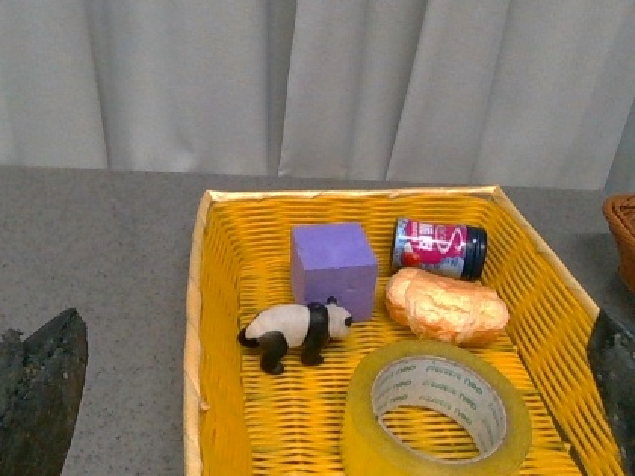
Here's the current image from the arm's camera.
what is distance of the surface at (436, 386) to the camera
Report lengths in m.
0.43
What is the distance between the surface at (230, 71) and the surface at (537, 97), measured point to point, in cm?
34
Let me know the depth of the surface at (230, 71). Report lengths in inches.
25
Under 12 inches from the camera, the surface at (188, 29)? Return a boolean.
false
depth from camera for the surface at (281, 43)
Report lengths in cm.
63
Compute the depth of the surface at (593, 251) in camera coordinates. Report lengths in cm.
63
